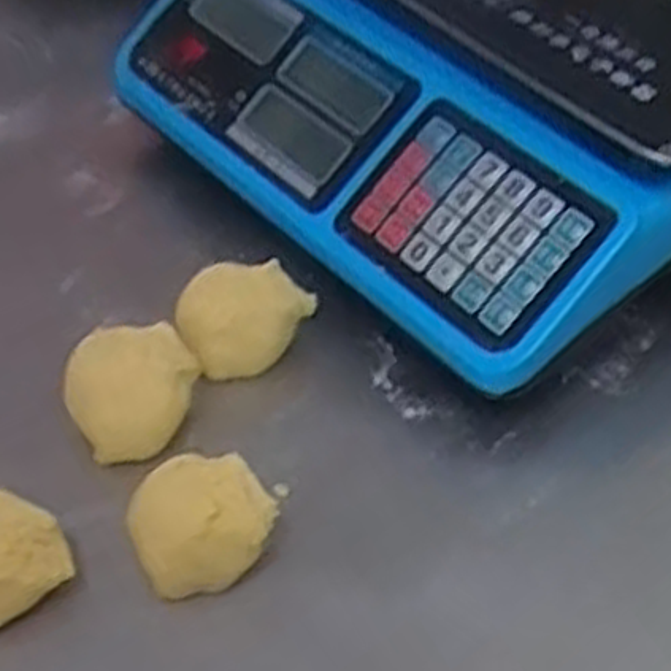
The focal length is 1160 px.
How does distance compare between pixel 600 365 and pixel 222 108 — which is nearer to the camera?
pixel 600 365

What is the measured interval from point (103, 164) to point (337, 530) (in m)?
0.30

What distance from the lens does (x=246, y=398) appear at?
573mm

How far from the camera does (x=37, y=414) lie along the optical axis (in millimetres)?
555

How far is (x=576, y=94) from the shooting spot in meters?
0.58

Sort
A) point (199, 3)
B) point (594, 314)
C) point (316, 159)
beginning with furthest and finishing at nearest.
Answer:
point (199, 3) → point (316, 159) → point (594, 314)

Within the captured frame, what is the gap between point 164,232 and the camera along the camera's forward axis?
671 millimetres

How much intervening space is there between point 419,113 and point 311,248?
0.09 meters

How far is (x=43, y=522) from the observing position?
1.583 feet

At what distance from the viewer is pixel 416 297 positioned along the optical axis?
1.831ft

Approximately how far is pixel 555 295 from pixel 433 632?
0.520ft

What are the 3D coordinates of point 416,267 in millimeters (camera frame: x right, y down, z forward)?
(39, -33, 560)

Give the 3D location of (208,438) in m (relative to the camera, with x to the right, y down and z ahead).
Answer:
(-0.059, 0.049, 0.553)

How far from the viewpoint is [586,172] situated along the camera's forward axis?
54.2cm

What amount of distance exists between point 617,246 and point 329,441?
0.532 feet

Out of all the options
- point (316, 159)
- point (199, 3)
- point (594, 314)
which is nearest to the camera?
point (594, 314)

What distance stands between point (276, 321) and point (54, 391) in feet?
0.36

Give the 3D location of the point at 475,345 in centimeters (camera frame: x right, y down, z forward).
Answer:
(6.4, 0.4, 53.2)

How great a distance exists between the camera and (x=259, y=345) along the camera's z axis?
1.871 ft

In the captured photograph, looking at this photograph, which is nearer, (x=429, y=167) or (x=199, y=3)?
(x=429, y=167)

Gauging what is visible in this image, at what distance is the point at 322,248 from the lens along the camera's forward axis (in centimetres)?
58.9

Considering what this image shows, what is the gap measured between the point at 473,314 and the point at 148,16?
0.30 meters

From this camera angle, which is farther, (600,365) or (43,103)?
(43,103)
